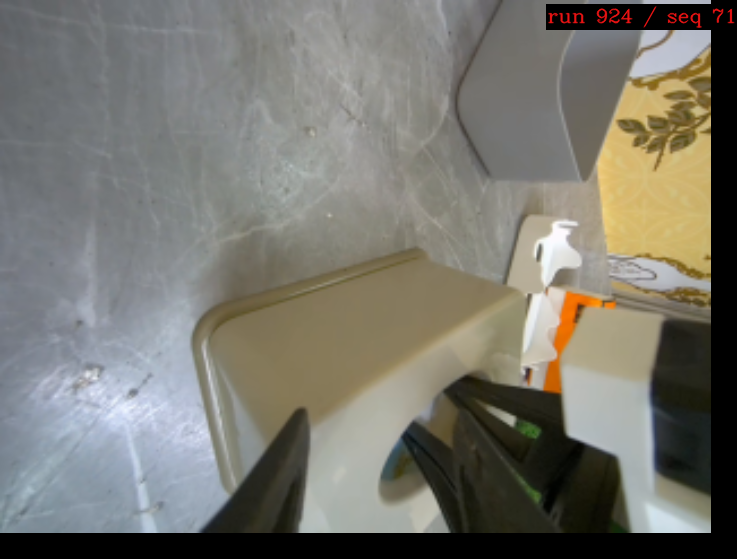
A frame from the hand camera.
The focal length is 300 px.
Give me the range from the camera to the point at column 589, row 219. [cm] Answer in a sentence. From the lens, the point at column 589, row 219 is about 54.2 centimetres away.
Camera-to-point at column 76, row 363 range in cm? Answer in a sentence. The point at column 76, row 363 has a depth from the camera of 14.3 centimetres.
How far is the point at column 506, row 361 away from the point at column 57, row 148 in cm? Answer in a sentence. The point at column 506, row 361 and the point at column 57, row 148 sit about 25.4 centimetres from each other.
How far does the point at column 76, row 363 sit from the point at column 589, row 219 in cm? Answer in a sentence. The distance of the point at column 589, row 219 from the point at column 76, row 363 is about 71.4 centimetres.
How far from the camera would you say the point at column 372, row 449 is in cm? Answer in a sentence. Along the camera's viewing axis, the point at column 372, row 449 is 13.1 centimetres out.
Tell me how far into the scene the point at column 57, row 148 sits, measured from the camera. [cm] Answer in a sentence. The distance between the lens and the point at column 57, row 148 is 12.7 centimetres.
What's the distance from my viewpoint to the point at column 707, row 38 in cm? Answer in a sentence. The z-distance from the camera to the point at column 707, row 38 is 34.2 centimetres.
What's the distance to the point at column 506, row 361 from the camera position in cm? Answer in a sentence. The camera is separated from the point at column 506, row 361 by 19.5 centimetres.
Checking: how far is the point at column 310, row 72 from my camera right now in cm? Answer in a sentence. The z-distance from the camera to the point at column 310, row 72 is 17.9 centimetres.
